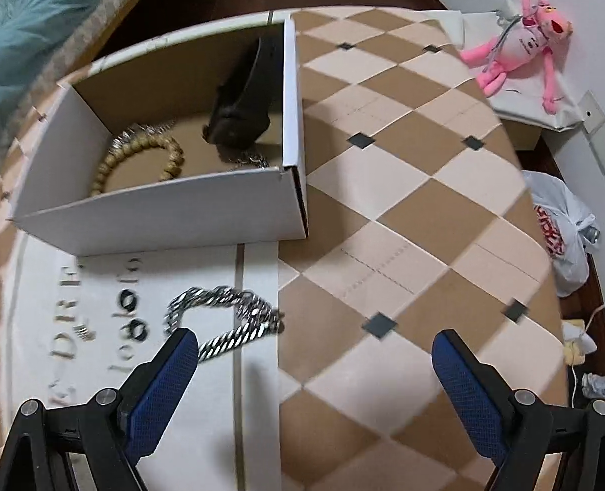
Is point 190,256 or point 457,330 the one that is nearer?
point 457,330

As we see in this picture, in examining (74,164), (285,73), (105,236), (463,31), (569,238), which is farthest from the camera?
(463,31)

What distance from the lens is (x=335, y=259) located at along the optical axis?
0.171m

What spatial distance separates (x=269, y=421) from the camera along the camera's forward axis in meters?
0.143

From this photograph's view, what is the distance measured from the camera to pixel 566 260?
424mm

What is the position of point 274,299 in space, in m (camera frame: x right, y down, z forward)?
(-0.015, 0.029, 0.166)

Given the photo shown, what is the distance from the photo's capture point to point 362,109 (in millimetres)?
209

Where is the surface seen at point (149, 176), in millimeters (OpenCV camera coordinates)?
(-113, -51, 204)

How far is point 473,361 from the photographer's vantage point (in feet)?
0.272

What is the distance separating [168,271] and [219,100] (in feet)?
0.395

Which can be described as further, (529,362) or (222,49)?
(222,49)

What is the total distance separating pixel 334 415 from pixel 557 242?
0.528 metres

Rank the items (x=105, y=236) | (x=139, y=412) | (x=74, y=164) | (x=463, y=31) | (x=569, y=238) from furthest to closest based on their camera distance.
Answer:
1. (x=463, y=31)
2. (x=569, y=238)
3. (x=74, y=164)
4. (x=105, y=236)
5. (x=139, y=412)

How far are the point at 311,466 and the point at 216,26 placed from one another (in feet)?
1.347

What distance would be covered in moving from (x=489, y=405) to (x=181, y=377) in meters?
0.098

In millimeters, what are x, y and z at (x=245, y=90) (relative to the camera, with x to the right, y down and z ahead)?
(-33, -88, 158)

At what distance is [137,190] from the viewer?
115mm

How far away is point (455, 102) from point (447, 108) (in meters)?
0.013

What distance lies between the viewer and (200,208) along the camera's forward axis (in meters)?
0.134

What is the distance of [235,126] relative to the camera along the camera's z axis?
0.562ft

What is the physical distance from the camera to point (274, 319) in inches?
6.38

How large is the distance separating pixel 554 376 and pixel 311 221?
18.2cm

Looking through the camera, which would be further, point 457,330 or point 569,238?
point 569,238
